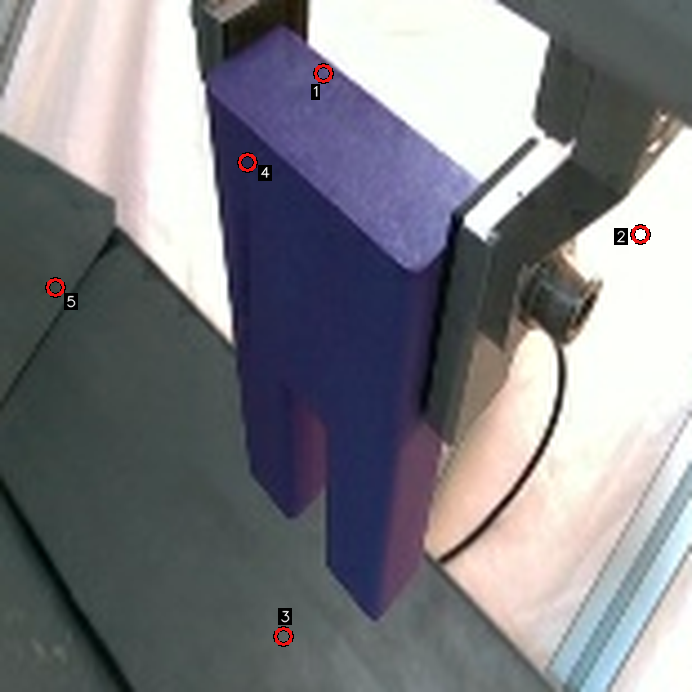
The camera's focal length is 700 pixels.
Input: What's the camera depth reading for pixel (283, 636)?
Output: 45.3 cm
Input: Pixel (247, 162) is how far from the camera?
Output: 12.9 cm
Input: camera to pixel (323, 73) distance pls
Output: 13.3 cm
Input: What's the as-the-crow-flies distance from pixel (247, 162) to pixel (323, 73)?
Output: 1.9 cm
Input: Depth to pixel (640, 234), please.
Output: 56.5 cm
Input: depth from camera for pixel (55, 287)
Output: 62.2 cm
